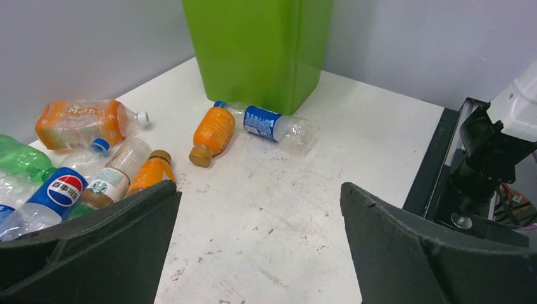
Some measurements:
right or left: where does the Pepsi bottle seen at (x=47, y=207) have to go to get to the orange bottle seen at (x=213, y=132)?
Right

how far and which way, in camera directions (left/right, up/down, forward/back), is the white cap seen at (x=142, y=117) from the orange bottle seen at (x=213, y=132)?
16.4 cm left, 3.8 cm up and 6.3 cm forward

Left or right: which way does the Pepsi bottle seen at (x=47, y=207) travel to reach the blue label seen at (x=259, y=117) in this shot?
Right

